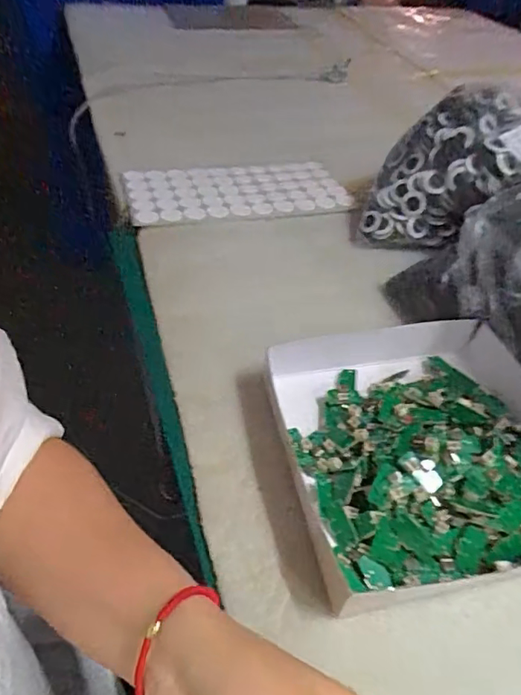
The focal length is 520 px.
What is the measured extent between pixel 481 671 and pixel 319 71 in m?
1.05

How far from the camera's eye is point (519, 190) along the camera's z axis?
51.4cm

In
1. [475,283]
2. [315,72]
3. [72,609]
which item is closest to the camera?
[72,609]

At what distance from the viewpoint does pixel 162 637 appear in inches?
9.64

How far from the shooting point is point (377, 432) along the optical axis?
39.3cm

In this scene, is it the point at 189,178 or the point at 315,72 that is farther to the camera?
the point at 315,72

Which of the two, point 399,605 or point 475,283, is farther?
point 475,283

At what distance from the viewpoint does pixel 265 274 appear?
57.4 centimetres

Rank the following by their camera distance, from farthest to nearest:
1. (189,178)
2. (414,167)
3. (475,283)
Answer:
(189,178) > (414,167) > (475,283)

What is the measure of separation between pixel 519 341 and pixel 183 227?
1.223 feet

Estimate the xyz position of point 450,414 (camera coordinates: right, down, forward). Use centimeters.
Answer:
(14.6, 5.2, 39.5)

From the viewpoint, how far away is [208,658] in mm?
233

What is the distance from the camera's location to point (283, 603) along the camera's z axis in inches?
13.15

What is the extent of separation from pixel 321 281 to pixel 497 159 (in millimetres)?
220

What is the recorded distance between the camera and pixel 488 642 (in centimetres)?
32.3

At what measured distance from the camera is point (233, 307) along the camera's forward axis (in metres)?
0.54

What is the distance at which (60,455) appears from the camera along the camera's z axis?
14.52 inches

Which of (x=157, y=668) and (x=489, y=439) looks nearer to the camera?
(x=157, y=668)

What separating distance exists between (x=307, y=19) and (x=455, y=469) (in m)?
1.26

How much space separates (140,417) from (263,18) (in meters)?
1.24

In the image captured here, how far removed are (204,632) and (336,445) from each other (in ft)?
0.62

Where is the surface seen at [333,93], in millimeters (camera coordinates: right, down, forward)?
(138, -484, 981)

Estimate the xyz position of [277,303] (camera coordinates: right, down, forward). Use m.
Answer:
(0.018, -0.047, 0.544)
